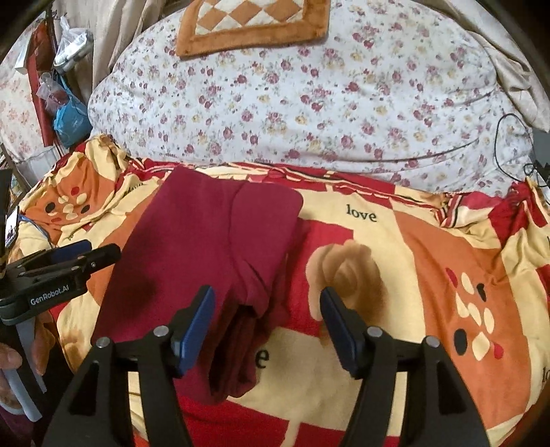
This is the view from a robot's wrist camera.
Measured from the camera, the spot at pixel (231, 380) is 13.4 cm away.
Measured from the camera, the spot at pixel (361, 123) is 35.6 cm away.
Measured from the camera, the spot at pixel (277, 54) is 35.6 cm away.
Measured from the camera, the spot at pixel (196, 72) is 41.6 cm away.
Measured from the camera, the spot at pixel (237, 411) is 13.8 cm away.
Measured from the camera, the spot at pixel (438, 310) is 16.6 cm away.
